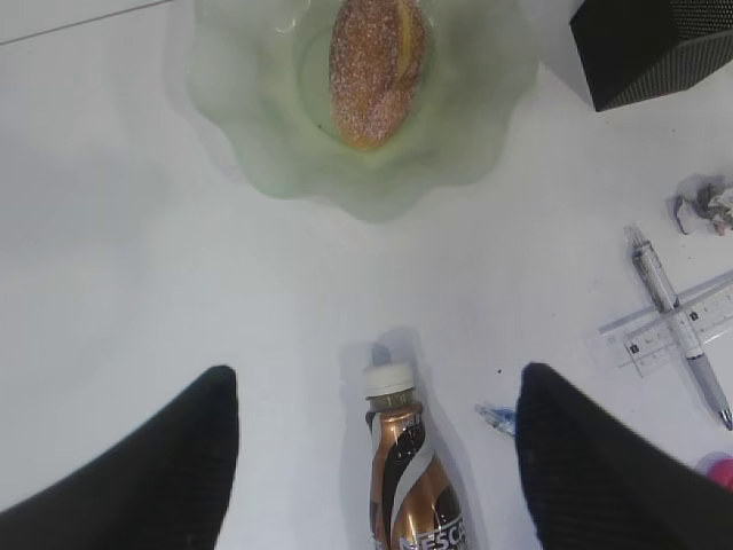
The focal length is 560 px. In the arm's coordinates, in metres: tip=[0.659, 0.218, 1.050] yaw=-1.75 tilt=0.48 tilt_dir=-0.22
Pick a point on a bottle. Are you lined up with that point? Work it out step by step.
Bottle: pixel (414, 507)
Where the gripper would land: (363, 344)
Gap right in the picture: about 0.031 m
Gap up in the picture: about -0.090 m
Picture right, in the arm's axes = (cos(yaw), sin(yaw)) = (cos(-1.75), sin(-1.75)) = (-0.178, -0.984)
Picture up, in the arm's axes = (-sin(yaw), cos(yaw)) = (0.984, -0.178)
Move = gap right * picture right + gap up * picture up = 0.031 * (-0.178, -0.984) + (-0.090) * (0.984, -0.178) = (-0.094, -0.014) m
Goal = tip + move = (0.659, 0.218) + (-0.094, -0.014) = (0.565, 0.204) m
Length of the move = sqrt((-0.094)^2 + (-0.014)^2) = 0.095 m
Lined up (within 0.02 m)? 0.095 >= 0.02, so no
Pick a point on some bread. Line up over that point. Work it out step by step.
Bread: pixel (380, 34)
Where the gripper would land: (363, 344)
Gap right in the picture: about 0.007 m
Gap up in the picture: about 0.190 m
Picture right, in the arm's axes = (cos(yaw), sin(yaw)) = (cos(-1.75), sin(-1.75)) = (-0.178, -0.984)
Picture up, in the arm's axes = (-sin(yaw), cos(yaw)) = (0.984, -0.178)
Move = gap right * picture right + gap up * picture up = 0.007 * (-0.178, -0.984) + 0.190 * (0.984, -0.178) = (0.186, -0.041) m
Goal = tip + move = (0.659, 0.218) + (0.186, -0.041) = (0.845, 0.177) m
Length of the move = sqrt(0.186^2 + (-0.041)^2) = 0.190 m
Lined up already (within 0.02 m)? 0.190 >= 0.02, so no
